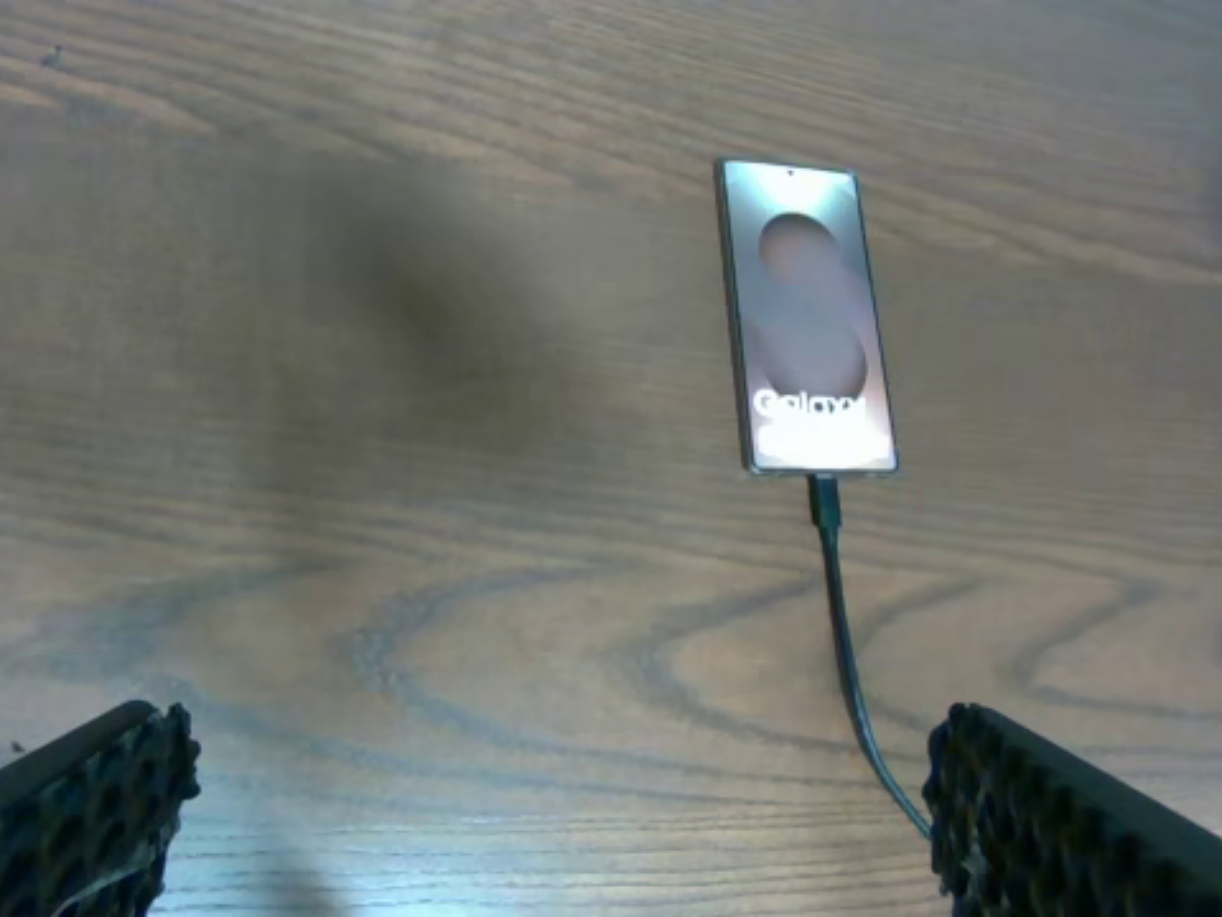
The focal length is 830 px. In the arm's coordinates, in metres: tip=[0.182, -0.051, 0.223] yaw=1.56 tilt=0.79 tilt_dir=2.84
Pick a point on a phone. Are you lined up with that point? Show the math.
Phone: pixel (805, 342)
Going straight down, the gripper lands at: (387, 719)
Offset right in the image ≈ 0.189 m
Offset up in the image ≈ 0.178 m
Image right, in the arm's axes = (cos(yaw), sin(yaw)) = (cos(1.56), sin(1.56)) = (0.011, 1.000)
Image up, in the arm's axes = (-sin(yaw), cos(yaw)) = (-1.000, 0.011)
Move = offset right × image right + offset up × image up = 0.189 × (0.011, 1.000) + 0.178 × (-1.000, 0.011) = (-0.176, 0.191) m
Goal = tip + move = (0.182, -0.051) + (-0.176, 0.191) = (0.006, 0.140) m
Length of the move = √((-0.176)² + 0.191²) = 0.260 m
Lined up (within 0.02 m)? 0.260 ≥ 0.02, so no
